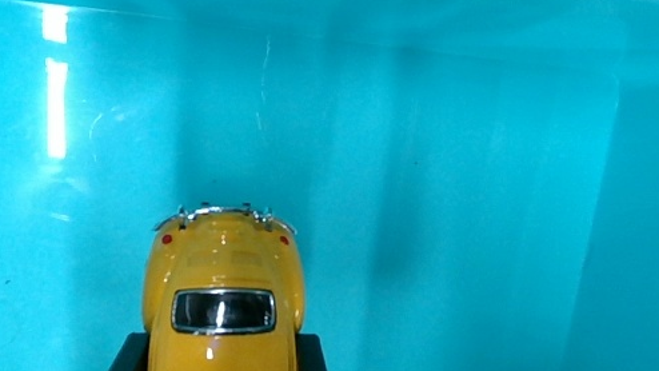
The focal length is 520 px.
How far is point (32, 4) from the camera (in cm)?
17.5
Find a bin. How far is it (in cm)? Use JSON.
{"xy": [66, 60], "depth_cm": 18.0}
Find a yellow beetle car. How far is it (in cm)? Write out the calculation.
Position in the image: (226, 278)
Endpoints: (150, 344), (295, 344)
Apparent size = 295 - 150 = 145 px
Physical size ≈ 3.7 cm
Depth = focal length × physical size / apparent size = 520 × 3.7 / 145 = 13.3 cm
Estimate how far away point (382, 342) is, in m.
0.22
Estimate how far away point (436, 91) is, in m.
0.20
